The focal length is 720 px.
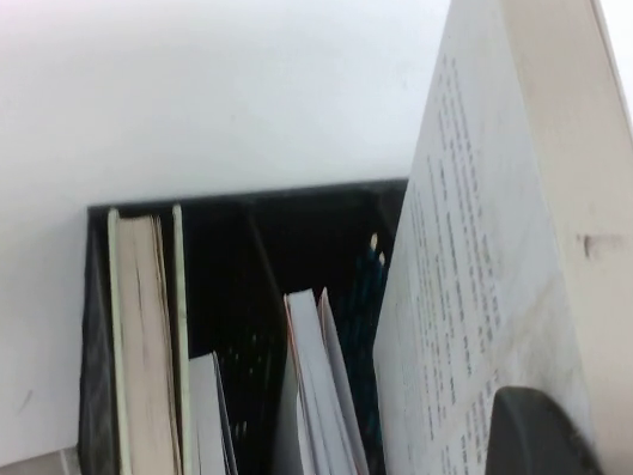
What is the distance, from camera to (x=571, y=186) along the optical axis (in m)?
0.106

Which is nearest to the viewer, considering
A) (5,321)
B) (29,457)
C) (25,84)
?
(25,84)

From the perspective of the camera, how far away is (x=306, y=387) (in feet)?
1.102

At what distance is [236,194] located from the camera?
41.4cm

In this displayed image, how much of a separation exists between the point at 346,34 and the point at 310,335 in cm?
15.0

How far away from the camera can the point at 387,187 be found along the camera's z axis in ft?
1.474

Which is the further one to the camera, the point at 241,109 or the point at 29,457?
the point at 29,457

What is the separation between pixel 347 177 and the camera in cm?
44.4

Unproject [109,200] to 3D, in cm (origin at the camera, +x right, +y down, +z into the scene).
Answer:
(-11.0, -2.0, 38.3)

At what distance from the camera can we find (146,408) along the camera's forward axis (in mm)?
309

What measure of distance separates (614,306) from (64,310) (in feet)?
1.303

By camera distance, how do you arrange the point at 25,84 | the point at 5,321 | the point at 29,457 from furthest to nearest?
the point at 29,457 > the point at 5,321 > the point at 25,84

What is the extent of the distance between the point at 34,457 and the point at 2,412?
0.100 metres

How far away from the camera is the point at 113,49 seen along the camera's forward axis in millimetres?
316

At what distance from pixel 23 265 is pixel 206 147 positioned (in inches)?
4.82

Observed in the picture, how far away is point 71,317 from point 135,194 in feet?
0.364

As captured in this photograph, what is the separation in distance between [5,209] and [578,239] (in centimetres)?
32.6

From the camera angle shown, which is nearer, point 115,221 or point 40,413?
point 115,221

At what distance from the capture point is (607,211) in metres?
0.104

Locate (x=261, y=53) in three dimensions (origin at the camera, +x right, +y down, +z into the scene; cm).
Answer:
(-2.6, -8.8, 34.8)

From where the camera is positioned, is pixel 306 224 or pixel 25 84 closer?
pixel 25 84

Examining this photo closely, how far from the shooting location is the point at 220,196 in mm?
409

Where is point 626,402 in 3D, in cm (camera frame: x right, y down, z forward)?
(3.9, 2.1, 9.3)
